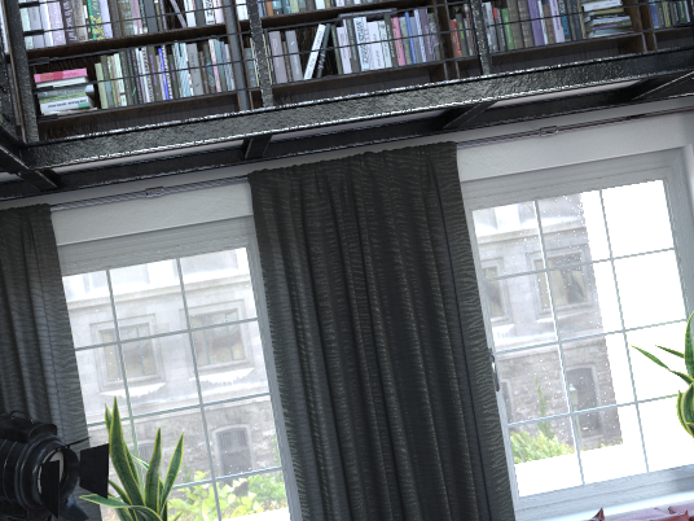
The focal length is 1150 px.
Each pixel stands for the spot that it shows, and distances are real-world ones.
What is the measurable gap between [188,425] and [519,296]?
165 centimetres

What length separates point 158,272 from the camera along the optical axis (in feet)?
17.0

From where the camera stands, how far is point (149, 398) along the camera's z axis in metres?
5.16

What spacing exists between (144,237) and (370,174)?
1060 mm

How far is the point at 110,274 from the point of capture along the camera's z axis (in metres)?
5.15

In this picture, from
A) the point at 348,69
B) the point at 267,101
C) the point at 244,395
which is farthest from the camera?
the point at 244,395

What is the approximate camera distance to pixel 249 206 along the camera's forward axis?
510cm

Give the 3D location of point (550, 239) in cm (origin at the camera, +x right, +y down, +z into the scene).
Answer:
(96, -10, 542)

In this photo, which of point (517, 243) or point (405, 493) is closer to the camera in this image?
point (405, 493)

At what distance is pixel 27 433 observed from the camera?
4.15 meters

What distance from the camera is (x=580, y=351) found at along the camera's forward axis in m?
5.42

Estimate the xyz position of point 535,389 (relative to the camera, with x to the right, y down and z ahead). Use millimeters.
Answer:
(880, 602, 5391)

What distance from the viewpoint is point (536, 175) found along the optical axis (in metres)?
5.40

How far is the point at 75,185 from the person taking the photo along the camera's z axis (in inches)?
194

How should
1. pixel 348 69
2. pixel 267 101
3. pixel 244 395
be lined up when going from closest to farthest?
pixel 267 101 < pixel 348 69 < pixel 244 395

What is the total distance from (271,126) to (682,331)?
243 cm

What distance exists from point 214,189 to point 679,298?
2263 mm

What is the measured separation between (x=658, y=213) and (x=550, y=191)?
545mm

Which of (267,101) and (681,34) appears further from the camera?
(681,34)

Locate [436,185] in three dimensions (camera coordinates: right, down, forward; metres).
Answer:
(0.40, -0.33, 5.11)

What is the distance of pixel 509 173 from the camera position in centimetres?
527

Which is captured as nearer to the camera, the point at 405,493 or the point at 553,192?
the point at 405,493

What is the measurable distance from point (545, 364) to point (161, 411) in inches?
70.6
